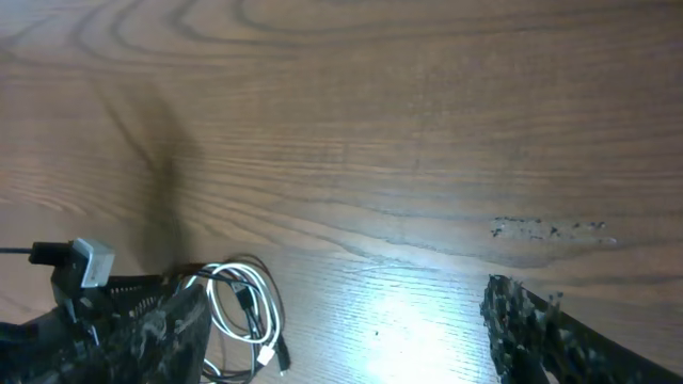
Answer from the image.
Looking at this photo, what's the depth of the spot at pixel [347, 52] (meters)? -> 0.312m.
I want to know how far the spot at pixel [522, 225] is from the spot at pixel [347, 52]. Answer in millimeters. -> Looks like 207mm.
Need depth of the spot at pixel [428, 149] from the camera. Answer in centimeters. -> 29.1cm or so.
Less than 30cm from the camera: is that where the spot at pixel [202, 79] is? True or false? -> False
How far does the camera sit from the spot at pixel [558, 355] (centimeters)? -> The depth is 6.3cm.
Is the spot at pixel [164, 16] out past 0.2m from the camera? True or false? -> True
